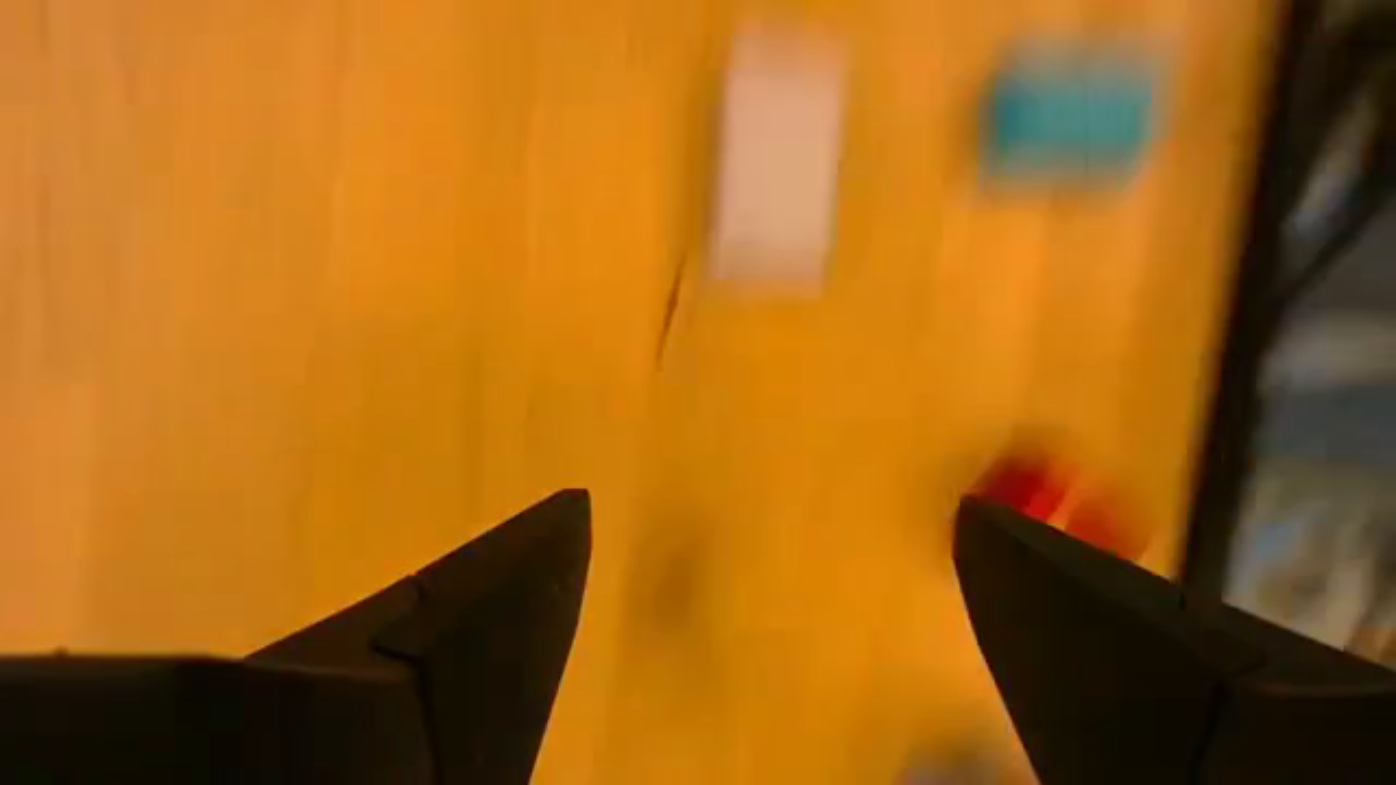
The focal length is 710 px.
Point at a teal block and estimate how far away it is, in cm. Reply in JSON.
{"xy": [1067, 116], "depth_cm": 24.8}
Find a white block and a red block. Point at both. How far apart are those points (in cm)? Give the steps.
White block: pixel (775, 153), depth ≈ 21.0 cm
Red block: pixel (1058, 502), depth ≈ 24.2 cm
Gap across the image ≈ 14.8 cm
Depth gap = 24.2 - 21.0 = 3.2 cm
Straight-line distance = √(gap across the image² + depth gap²) = √(14.8² + 3.2²) = 15.1 cm
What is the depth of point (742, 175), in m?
0.21
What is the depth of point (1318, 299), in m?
0.30
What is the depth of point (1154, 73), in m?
0.27
